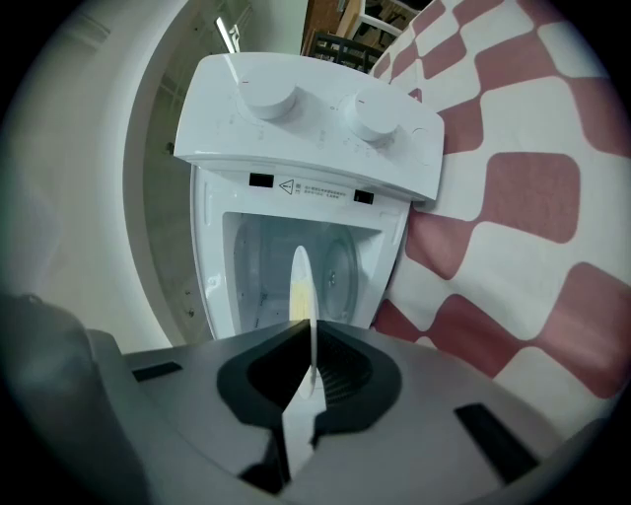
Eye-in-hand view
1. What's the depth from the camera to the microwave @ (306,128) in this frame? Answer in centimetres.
9.0 centimetres
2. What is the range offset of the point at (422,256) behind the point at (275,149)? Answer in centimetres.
6.6 centimetres
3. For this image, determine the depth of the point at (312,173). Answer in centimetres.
11.7 centimetres
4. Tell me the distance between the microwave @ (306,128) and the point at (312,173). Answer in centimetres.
3.6 centimetres
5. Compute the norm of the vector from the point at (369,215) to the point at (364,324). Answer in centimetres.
16.8 centimetres
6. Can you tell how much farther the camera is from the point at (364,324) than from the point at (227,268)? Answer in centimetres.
6.3 centimetres
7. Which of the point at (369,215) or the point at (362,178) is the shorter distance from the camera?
the point at (362,178)
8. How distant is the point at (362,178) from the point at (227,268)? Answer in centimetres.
16.5 centimetres
